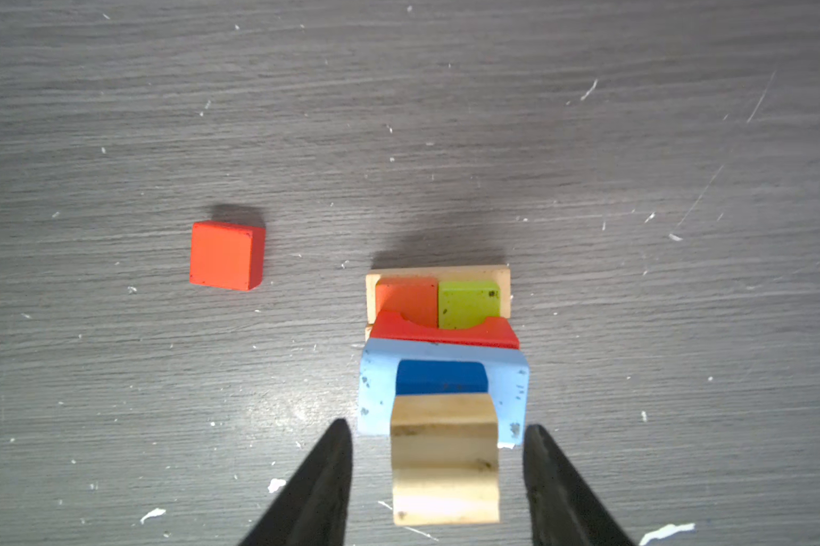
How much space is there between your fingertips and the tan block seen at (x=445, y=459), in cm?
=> 1.1 cm away.
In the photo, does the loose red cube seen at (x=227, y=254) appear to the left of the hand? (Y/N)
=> Y
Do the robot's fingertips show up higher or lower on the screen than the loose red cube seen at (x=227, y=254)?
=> In the picture, the robot's fingertips appear lower than the loose red cube seen at (x=227, y=254).
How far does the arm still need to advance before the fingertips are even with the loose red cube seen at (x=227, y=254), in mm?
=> About 97 mm, forward only.
